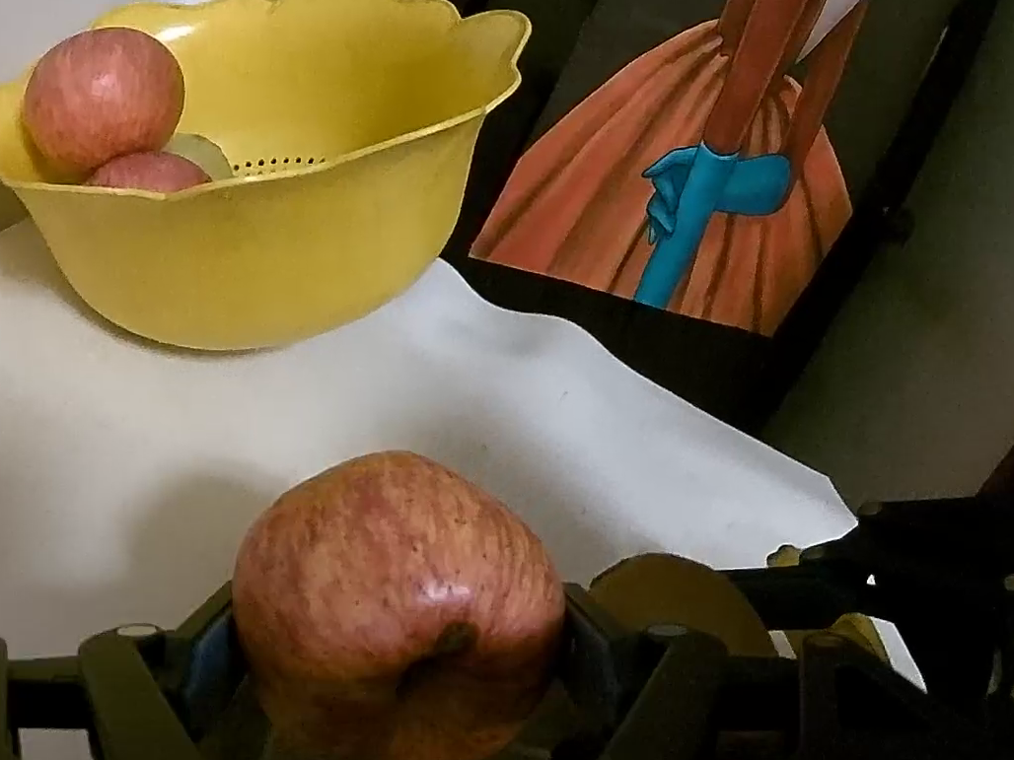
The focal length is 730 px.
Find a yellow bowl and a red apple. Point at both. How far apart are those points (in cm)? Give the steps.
Yellow bowl: pixel (343, 98), depth ≈ 32.6 cm
Red apple: pixel (398, 609), depth ≈ 11.5 cm
Gap across the image ≈ 18.6 cm
Depth gap = 32.6 - 11.5 = 21.1 cm
Straight-line distance = sqrt(gap across the image^2 + depth gap^2) = sqrt(18.6^2 + 21.1^2) = 28.1 cm
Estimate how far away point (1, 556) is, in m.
0.171
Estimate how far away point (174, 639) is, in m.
0.110
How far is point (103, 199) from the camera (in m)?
0.186
